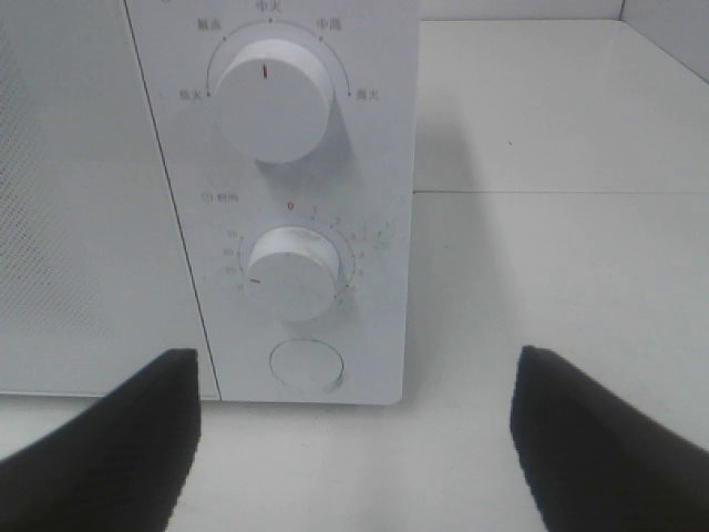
[request] Which one is closer to the lens, the point at (361, 316) or the point at (576, 202), in this image?
[reply] The point at (361, 316).
[request] Which one is closer to the lens, the point at (465, 387) or the point at (98, 315), in this image?
[reply] The point at (98, 315).
[request] Which one is closer to the lens, the point at (330, 456) or the point at (146, 499), in this image?
[reply] The point at (146, 499).
